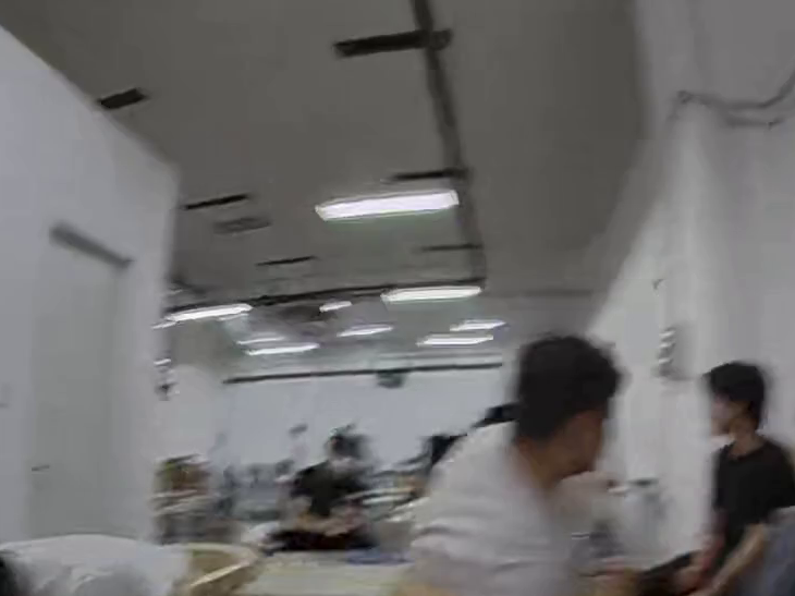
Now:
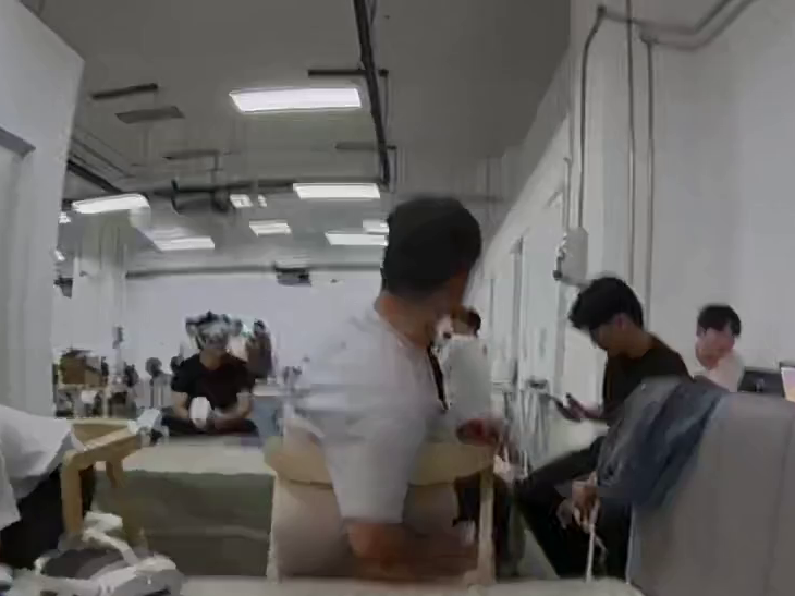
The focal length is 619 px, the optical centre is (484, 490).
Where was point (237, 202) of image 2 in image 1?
[333, 307]
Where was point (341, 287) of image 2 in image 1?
[436, 386]
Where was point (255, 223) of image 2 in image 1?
[350, 328]
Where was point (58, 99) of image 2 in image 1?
[153, 212]
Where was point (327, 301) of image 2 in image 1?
[423, 402]
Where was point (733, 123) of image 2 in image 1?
out of view
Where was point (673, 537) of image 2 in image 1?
out of view
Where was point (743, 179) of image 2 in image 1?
out of view
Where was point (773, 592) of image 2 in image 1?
out of view
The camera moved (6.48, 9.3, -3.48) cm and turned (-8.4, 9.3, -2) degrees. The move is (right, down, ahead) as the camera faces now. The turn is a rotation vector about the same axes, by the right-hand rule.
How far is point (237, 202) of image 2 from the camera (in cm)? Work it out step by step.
Match in image 1: (333, 307)
Lens distortion: too large to triangulate
Depth ≈ 665.8 cm
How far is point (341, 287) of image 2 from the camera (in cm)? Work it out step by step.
Match in image 1: (436, 386)
Lens distortion: too large to triangulate
Depth ≈ 682.2 cm
